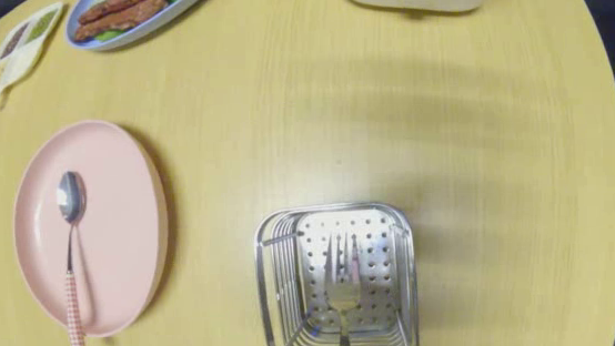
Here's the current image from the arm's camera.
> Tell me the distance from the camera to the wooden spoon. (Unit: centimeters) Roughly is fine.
wooden spoon not found
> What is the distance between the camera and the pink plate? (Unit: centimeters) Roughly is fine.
28
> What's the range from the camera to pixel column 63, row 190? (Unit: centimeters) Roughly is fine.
29
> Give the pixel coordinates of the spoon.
column 71, row 261
